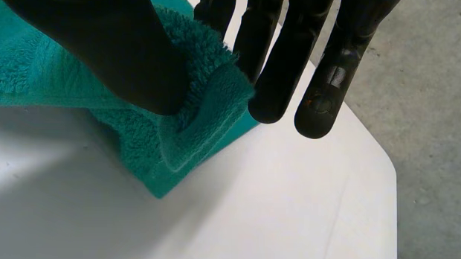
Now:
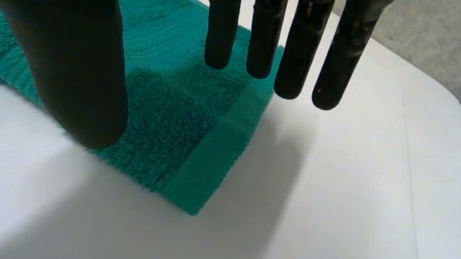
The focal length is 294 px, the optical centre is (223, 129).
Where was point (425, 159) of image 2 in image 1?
[342, 241]
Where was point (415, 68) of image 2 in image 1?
[370, 137]
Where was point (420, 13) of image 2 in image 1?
[386, 93]
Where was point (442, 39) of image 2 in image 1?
[398, 119]
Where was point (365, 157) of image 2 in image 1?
[293, 241]
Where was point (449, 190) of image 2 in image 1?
out of view
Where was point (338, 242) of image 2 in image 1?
out of view
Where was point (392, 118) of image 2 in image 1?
[329, 200]
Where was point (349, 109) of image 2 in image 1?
[294, 191]
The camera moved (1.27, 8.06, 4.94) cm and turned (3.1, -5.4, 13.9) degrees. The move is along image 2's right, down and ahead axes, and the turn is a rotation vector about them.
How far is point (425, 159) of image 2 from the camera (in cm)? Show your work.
Same point in image 1: (342, 241)
Lens distortion: small
Without the rotation = (342, 241) rotated by (-3.1, 5.4, -13.9) degrees = (406, 228)
Shift in y = 228 - 159 = 69 px
Pixels from centre = 228 - 129 = 99 px
Depth = (focal length * move down - pixels from centre * move ahead) / shift = (294 * 8.06 - 99 * 4.94) / 69 = (2369.64 - 489.06) / 69 = 1880.58 / 69 = 27.3 cm
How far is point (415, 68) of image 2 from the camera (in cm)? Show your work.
Same point in image 1: (370, 137)
Lens distortion: small
Without the rotation = (370, 137) rotated by (-3.1, 5.4, -13.9) degrees = (406, 113)
Shift in y = 113 - 68 = 45 px
Pixels from centre = 113 - 129 = -16 px
Depth = (focal length * move down - pixels from centre * move ahead) / shift = (294 * 8.06 - (-16) * 4.94) / 45 = (2369.64 - (-79.04)) / 45 = 2448.68 / 45 = 54.4 cm
